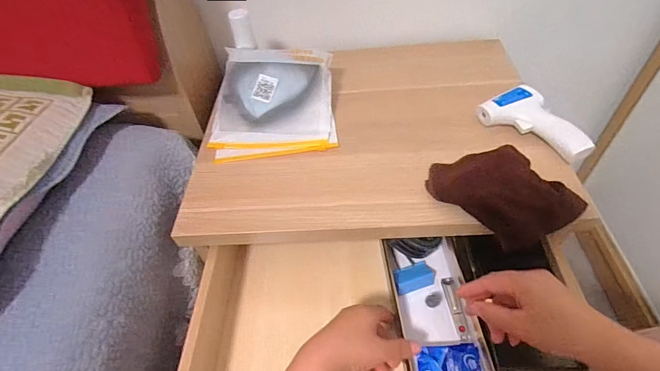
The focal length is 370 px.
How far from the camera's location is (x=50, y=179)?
0.43 metres

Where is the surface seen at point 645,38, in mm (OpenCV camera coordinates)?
(641, -298, 758)

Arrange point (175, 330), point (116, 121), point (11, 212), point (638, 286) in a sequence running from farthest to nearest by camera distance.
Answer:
point (638, 286)
point (116, 121)
point (175, 330)
point (11, 212)

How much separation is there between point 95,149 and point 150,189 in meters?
0.10

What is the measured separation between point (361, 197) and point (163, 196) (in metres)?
0.27

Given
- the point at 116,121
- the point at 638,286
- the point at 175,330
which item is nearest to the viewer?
the point at 175,330

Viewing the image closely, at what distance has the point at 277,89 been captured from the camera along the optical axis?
549 millimetres

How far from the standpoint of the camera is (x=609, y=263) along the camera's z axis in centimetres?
86.1

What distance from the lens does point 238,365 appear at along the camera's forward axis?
1.498ft

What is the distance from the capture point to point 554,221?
425 mm

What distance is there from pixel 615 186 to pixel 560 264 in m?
0.54

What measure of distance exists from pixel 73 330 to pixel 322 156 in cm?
34.1

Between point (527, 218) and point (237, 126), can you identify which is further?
point (237, 126)

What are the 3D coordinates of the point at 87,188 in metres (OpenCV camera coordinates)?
(-0.304, 0.004, 0.468)

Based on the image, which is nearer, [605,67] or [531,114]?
[531,114]

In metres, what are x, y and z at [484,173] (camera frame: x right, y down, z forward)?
(0.177, -0.013, 0.428)

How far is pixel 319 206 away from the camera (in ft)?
1.54

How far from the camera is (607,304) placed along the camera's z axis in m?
0.89

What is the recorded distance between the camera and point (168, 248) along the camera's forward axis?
1.607 feet

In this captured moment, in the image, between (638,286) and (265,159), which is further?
(638,286)

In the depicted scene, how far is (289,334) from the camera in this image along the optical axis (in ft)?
1.61

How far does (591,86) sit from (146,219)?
97.5cm

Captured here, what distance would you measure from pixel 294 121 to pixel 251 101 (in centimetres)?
6.9
